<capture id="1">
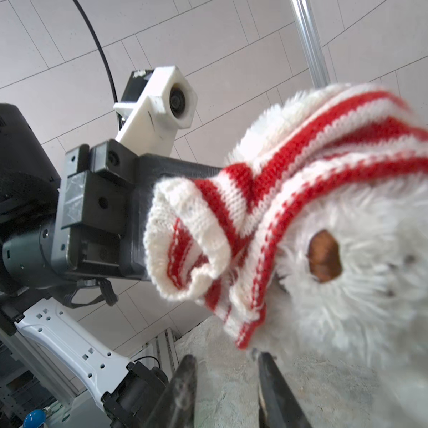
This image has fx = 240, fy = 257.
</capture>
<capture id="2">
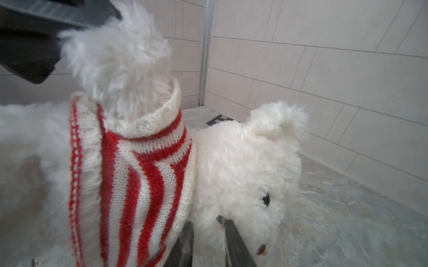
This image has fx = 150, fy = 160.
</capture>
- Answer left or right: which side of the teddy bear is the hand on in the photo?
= right
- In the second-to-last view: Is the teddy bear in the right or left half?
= right
